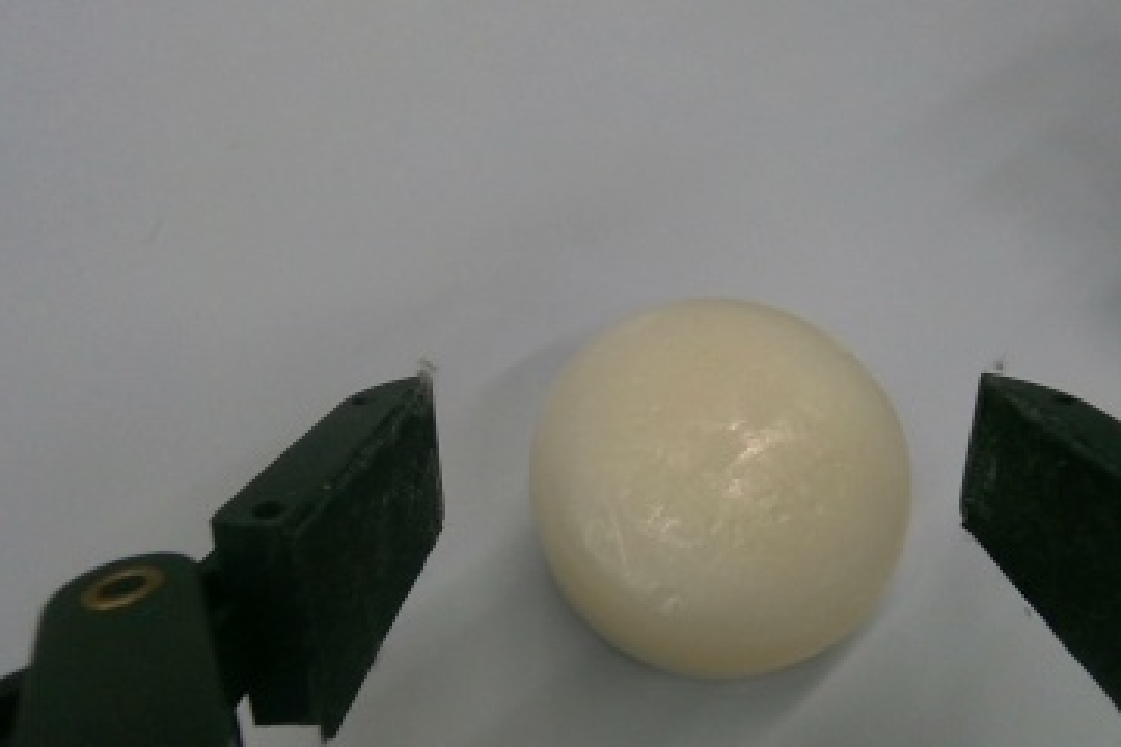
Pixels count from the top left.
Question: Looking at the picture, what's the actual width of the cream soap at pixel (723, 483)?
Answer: 6.7 cm

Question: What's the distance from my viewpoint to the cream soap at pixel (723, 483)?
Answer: 10.6 cm

